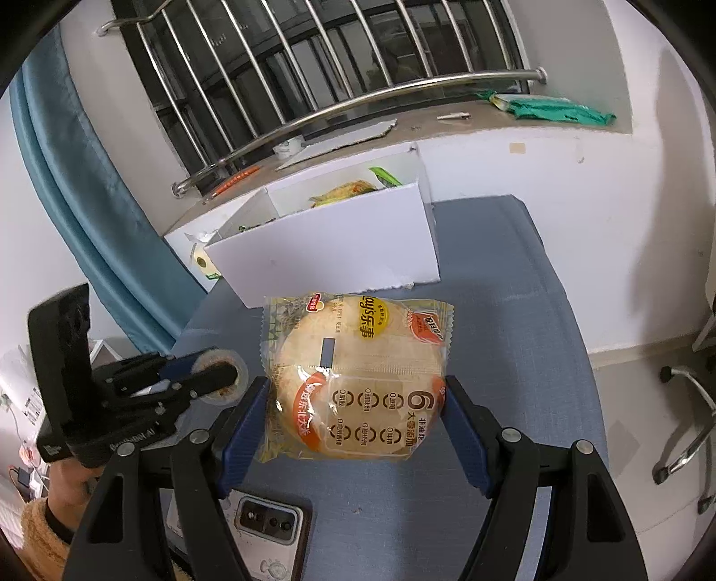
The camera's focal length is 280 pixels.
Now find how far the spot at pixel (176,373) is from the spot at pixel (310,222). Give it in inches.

I get 7.6 in.

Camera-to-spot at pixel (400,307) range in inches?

The depth is 4.8 in.

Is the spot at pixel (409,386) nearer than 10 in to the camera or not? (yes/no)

Yes.

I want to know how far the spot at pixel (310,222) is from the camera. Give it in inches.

Roughly 10.7 in.

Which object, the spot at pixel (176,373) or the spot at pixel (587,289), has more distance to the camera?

The more distant is the spot at pixel (587,289).

